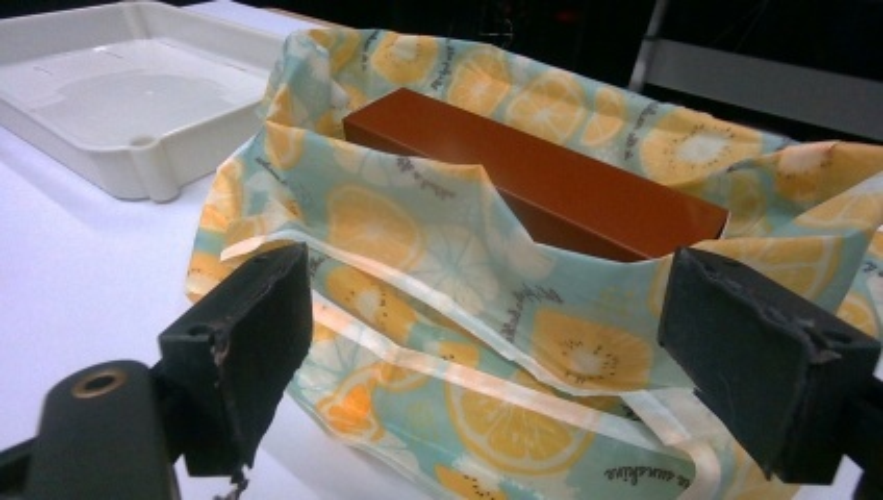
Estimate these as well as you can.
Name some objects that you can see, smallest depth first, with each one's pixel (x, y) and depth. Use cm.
1. fruit patterned bag: [473, 357], 17.1 cm
2. brown box: [563, 198], 19.0 cm
3. white plastic tray: [138, 98], 38.1 cm

